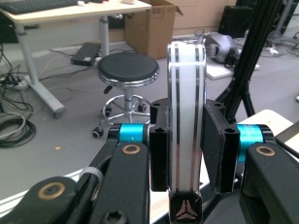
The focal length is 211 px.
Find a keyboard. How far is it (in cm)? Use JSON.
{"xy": [36, 3], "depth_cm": 107.5}
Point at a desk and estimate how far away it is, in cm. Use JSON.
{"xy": [56, 14], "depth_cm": 106.2}
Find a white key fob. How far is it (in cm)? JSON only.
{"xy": [186, 137], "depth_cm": 9.3}
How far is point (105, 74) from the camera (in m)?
1.026
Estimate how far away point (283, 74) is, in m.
2.379
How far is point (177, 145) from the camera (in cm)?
9.3
